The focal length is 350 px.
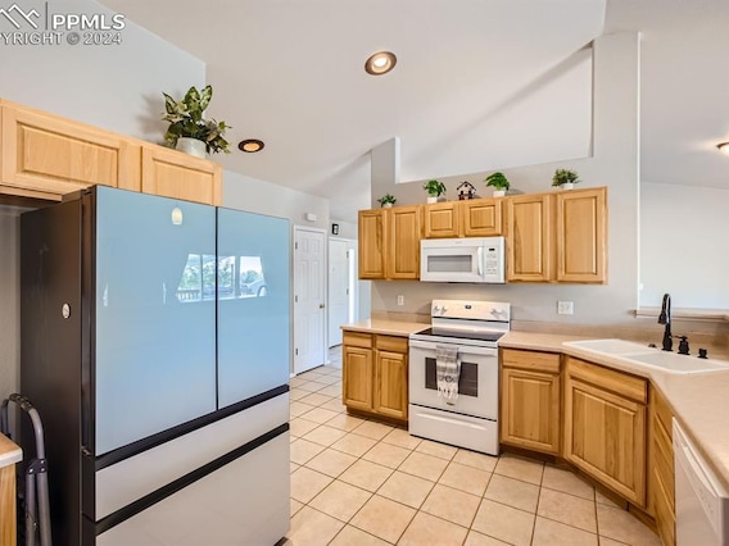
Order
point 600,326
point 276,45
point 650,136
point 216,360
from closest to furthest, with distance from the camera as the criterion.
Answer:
point 216,360 → point 276,45 → point 600,326 → point 650,136

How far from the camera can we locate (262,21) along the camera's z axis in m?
2.14

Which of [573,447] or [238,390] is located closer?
[238,390]

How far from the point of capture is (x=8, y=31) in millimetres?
1523

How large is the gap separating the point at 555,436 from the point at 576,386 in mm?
464

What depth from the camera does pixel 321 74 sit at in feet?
8.81

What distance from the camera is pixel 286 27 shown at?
7.26 ft

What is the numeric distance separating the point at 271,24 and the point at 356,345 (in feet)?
8.71

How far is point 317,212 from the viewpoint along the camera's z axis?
5322 mm

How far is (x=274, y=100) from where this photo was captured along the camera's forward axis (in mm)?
2902

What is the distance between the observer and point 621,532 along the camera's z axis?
1.90 m

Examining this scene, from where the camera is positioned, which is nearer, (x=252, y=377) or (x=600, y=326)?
(x=252, y=377)

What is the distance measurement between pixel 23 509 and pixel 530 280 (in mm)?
3220

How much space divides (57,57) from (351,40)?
1639 millimetres

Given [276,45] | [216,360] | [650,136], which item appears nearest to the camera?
[216,360]

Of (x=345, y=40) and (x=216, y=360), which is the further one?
(x=345, y=40)

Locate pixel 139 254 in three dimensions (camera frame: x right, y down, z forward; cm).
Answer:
(-84, -7, 131)

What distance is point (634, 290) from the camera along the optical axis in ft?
8.75

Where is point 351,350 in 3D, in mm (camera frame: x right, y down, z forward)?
(-131, 781, 3478)

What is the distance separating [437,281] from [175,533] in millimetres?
2589

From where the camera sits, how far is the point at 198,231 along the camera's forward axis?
59.6 inches

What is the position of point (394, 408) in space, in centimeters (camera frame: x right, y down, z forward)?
(29, 127, 323)

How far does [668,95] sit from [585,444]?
2877mm
